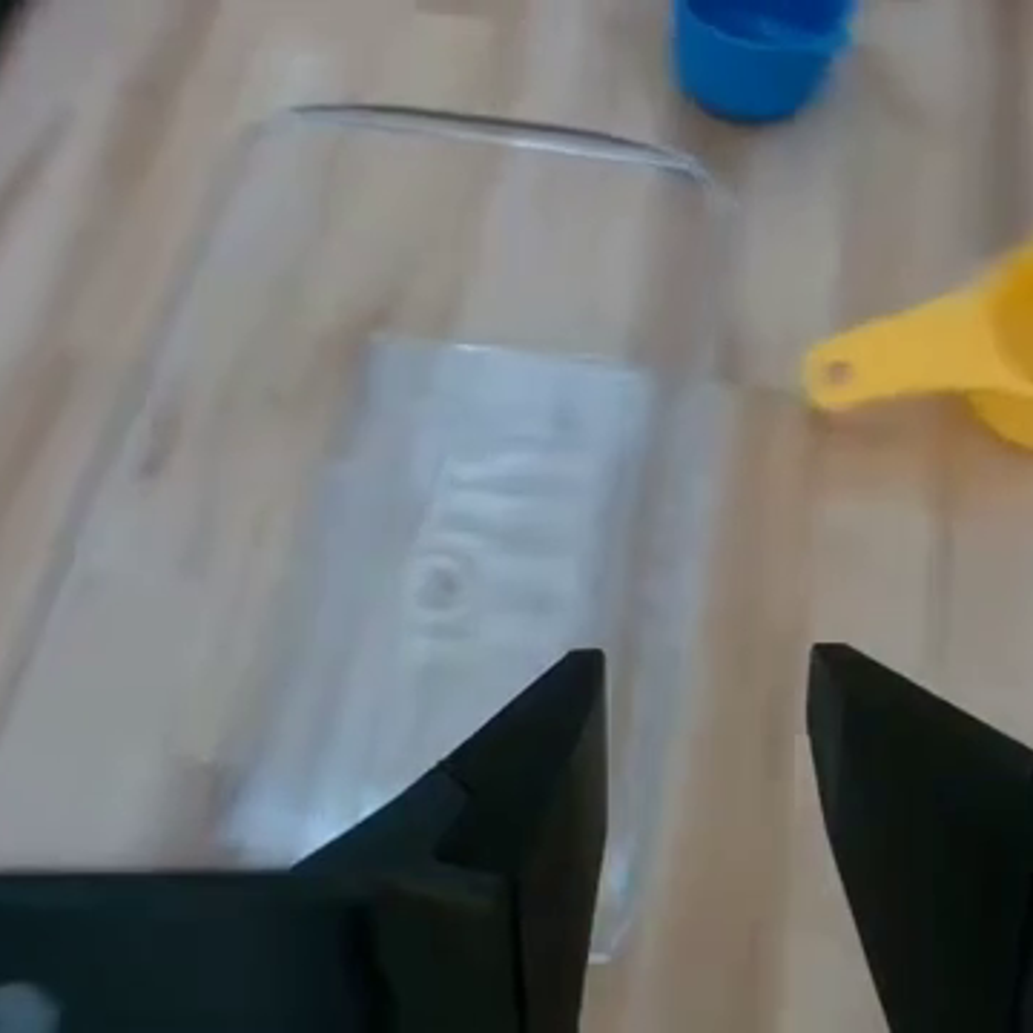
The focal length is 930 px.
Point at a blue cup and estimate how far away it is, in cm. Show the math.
Pixel: (756, 44)
Opposite edges: (675, 61), (830, 61)
Size in pixels = 830 - 675 = 155 px
Real size ≈ 6.8 cm
Depth = focal length * real size / size in pixels = 930 * 6.8 / 155 = 40.8 cm
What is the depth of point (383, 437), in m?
0.360
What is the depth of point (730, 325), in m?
0.383
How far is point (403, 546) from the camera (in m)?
0.342
